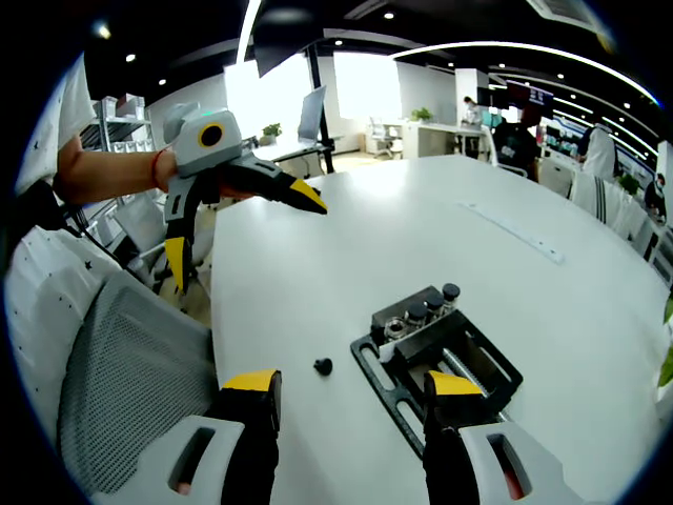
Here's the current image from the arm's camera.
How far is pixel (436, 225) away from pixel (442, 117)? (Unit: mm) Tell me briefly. It's about 6285 millimetres.
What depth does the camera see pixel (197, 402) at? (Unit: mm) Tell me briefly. Looks like 179 millimetres.
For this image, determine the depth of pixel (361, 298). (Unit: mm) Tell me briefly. Depth: 295 millimetres.
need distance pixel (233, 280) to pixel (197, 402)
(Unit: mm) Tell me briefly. They're about 219 millimetres apart.
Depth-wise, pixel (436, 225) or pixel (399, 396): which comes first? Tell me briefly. Pretty sure it's pixel (399, 396).
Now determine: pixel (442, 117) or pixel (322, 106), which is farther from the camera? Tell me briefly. Pixel (442, 117) is the more distant one.
